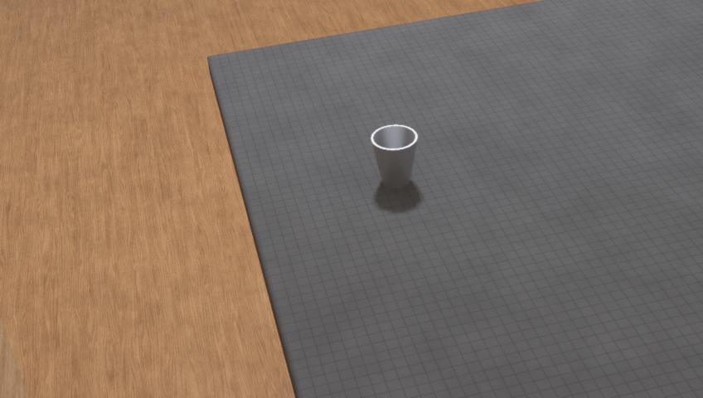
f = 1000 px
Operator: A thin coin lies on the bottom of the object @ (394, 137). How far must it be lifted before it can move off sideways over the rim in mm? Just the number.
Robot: 50
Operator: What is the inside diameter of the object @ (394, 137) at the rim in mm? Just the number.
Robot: 43
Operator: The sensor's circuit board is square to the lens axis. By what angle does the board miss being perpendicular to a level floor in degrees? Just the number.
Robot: 36
